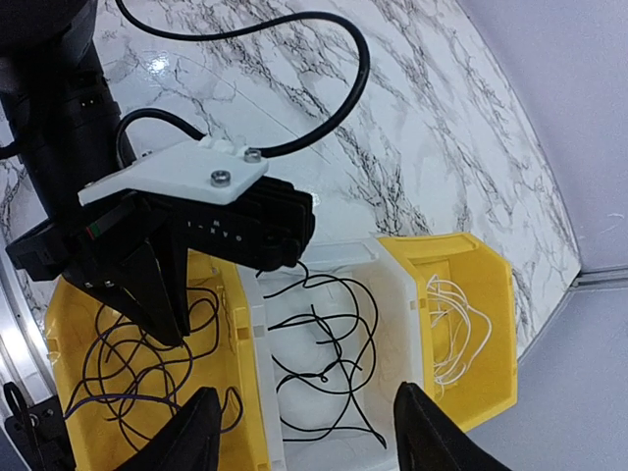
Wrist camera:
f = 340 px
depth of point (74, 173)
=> 4.8 in
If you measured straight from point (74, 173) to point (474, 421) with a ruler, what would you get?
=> 13.0 in
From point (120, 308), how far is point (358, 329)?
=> 7.7 in
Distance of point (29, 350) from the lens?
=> 7.8 in
